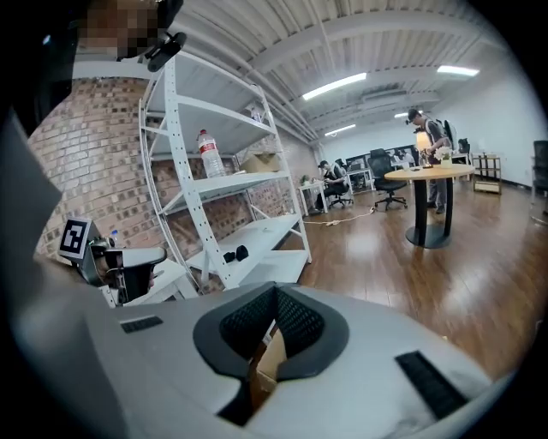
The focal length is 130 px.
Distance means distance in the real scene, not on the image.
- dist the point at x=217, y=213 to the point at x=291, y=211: 163.4cm.
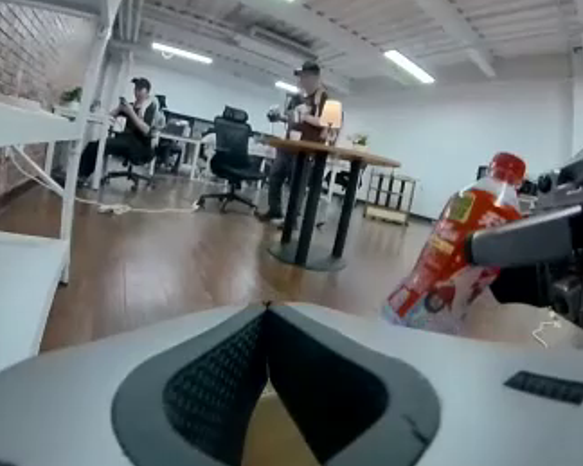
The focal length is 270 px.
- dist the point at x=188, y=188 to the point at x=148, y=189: 78.1cm.
